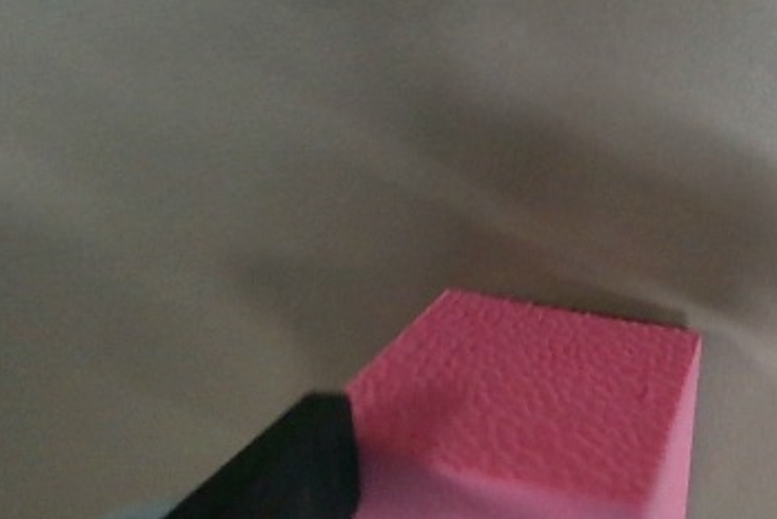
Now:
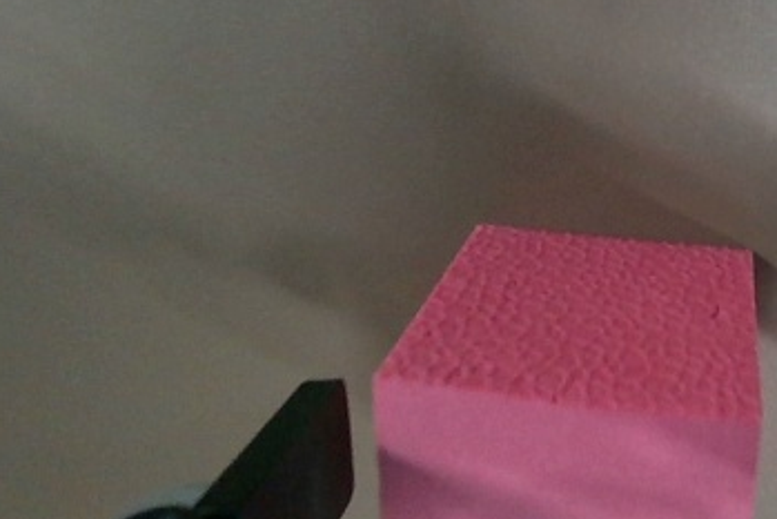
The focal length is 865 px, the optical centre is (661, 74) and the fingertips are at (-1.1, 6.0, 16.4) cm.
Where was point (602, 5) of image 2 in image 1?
[576, 46]
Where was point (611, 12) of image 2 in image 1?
[585, 51]
